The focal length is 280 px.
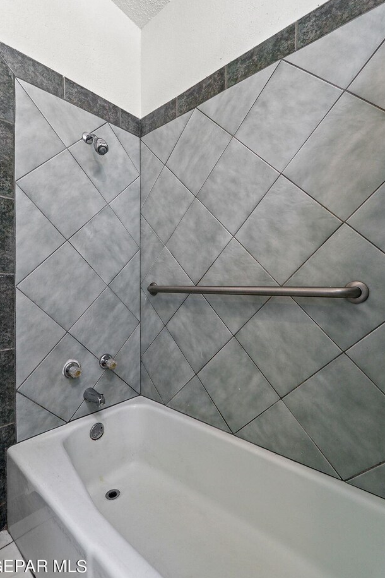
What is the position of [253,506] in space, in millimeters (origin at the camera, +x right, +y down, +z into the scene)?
(216, 773, 1003)

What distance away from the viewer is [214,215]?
1145 mm

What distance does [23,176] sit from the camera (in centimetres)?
103

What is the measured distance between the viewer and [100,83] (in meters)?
1.29

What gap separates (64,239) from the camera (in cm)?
116

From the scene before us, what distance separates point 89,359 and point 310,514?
98 cm

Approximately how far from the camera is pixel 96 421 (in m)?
1.24

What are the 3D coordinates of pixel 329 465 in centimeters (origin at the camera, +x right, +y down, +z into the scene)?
(42, 55, 88)

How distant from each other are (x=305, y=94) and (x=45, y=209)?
100 cm

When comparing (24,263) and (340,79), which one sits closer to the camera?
(340,79)

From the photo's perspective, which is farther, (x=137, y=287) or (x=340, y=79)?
(x=137, y=287)

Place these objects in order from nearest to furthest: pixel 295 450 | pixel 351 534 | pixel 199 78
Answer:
pixel 351 534 → pixel 295 450 → pixel 199 78

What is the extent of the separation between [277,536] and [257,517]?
3.1 inches

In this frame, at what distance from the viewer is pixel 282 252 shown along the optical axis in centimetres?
97

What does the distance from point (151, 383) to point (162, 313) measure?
0.37 meters

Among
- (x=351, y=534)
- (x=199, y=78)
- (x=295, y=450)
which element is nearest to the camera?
(x=351, y=534)

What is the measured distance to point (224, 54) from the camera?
1122mm

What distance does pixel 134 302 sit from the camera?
1.45 meters

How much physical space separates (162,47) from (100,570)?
1.91 m

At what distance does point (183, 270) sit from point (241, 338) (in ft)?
1.31

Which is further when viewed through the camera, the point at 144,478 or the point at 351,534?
the point at 144,478

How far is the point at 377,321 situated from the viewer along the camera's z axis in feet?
2.60

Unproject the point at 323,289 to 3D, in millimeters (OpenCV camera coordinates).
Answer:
(380, 0, 828)
